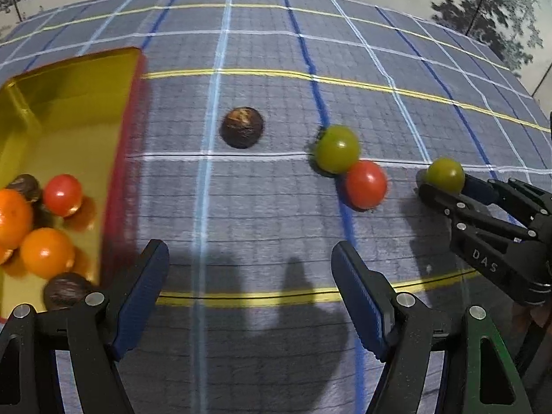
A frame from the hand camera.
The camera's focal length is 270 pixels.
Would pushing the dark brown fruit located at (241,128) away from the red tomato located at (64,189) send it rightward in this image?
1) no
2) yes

2) yes

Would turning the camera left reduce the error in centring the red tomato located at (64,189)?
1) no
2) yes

2) yes

